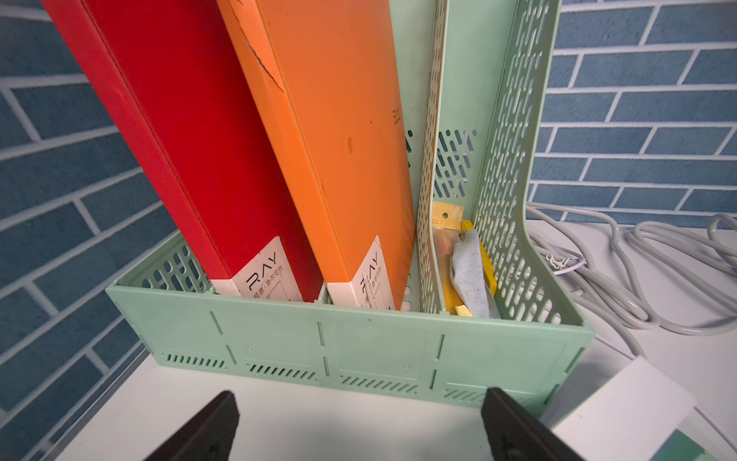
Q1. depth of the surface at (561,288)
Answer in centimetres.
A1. about 17.5 cm

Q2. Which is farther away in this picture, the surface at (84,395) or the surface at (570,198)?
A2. the surface at (570,198)

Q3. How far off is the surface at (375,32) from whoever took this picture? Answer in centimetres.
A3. about 23.1 cm

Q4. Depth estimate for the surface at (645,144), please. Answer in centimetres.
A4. about 36.7 cm

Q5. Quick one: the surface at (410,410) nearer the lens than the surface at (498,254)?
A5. yep

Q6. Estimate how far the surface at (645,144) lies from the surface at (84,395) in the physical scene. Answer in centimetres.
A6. about 73.2 cm

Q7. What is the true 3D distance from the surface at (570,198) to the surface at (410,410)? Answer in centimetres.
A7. about 42.9 cm

